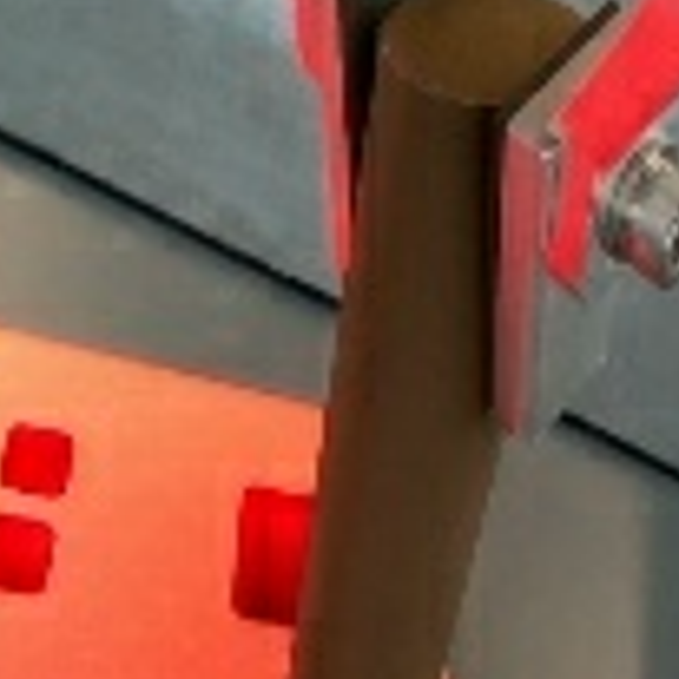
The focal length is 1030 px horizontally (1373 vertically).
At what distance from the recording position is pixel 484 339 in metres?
0.136

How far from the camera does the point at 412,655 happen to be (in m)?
0.161

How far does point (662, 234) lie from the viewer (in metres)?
0.110

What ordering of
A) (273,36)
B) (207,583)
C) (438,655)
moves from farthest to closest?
(273,36)
(207,583)
(438,655)

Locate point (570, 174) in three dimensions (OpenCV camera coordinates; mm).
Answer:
(26, -13, 115)

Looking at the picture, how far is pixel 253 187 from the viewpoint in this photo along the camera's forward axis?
420 millimetres

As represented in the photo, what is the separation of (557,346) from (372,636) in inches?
1.96

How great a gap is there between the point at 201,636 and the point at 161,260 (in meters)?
0.169

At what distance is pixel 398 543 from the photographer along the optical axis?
0.150m

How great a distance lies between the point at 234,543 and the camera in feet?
0.948

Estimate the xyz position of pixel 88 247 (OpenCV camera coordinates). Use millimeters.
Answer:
(-96, -26, 410)

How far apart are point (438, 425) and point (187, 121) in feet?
0.986

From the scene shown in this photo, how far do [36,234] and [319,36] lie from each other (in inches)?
11.73

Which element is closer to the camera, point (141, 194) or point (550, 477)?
point (550, 477)

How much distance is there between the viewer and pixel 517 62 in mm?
127

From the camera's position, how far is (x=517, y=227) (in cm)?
11.9

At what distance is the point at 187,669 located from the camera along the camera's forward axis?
0.868 feet

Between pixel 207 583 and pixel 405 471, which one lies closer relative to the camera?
pixel 405 471

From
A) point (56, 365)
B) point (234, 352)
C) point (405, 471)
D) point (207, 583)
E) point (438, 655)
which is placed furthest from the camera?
point (234, 352)

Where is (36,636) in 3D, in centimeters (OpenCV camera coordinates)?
(-7.7, 5.7, 26.1)

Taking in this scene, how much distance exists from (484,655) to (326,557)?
20.3cm

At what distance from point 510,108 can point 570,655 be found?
0.852ft
